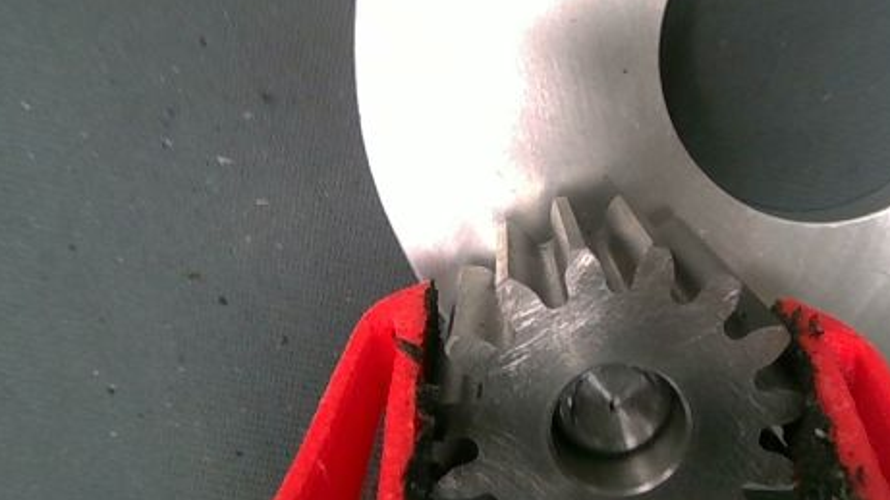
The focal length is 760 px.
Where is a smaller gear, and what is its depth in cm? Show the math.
Location: (612, 358)
Opposite edges: (465, 389), (800, 407)
Size in the image = sqrt((800 - 465)^2 + (407 - 389)^2) = 335 px
Physical size ≈ 3.6 cm
Depth = focal length * physical size / size in the image = 760 * 3.6 / 335 = 8.2 cm
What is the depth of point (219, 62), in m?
0.11
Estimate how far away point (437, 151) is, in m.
0.11
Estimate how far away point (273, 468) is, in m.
0.12
